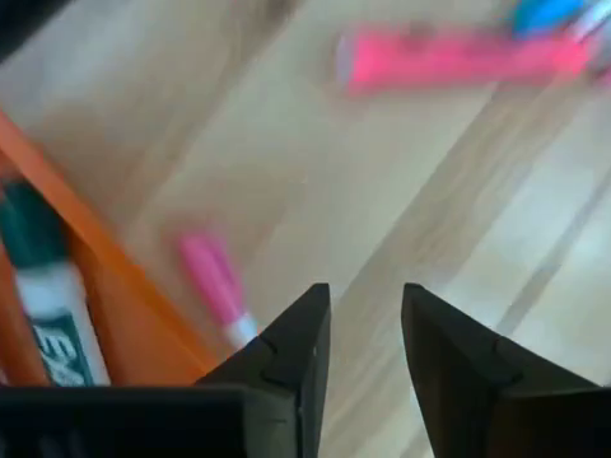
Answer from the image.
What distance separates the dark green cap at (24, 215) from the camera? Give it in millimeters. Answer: Approximately 120 mm.
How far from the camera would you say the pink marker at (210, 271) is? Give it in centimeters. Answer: Approximately 14.6 cm.
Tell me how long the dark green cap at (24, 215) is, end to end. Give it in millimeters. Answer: Probably 26 mm.
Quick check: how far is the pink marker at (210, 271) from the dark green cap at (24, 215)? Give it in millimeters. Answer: The distance is about 57 mm.
